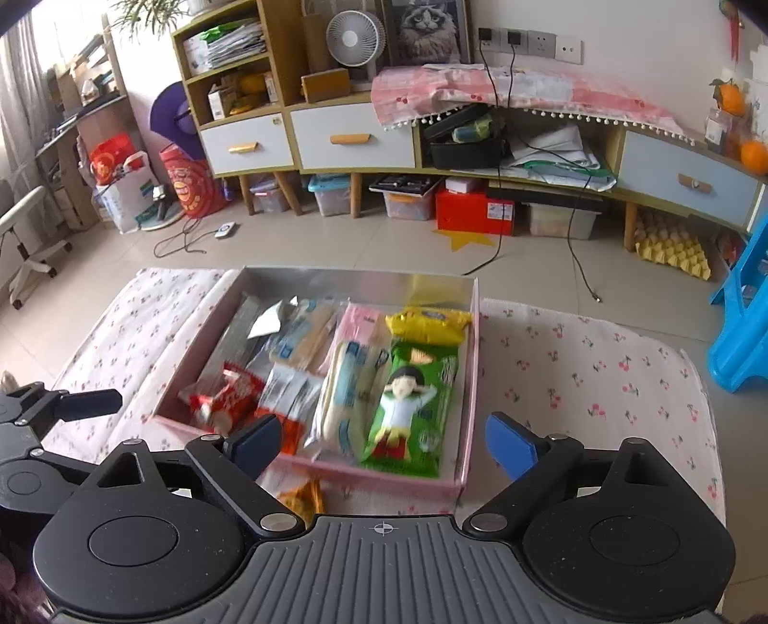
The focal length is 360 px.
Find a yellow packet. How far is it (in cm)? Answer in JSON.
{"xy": [422, 326], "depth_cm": 27.9}
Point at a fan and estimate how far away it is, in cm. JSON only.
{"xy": [355, 40], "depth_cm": 76.7}
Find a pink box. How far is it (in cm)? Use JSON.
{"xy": [382, 289], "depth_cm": 35.7}
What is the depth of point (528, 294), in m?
0.828
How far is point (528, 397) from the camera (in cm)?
28.4
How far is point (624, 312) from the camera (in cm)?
74.8
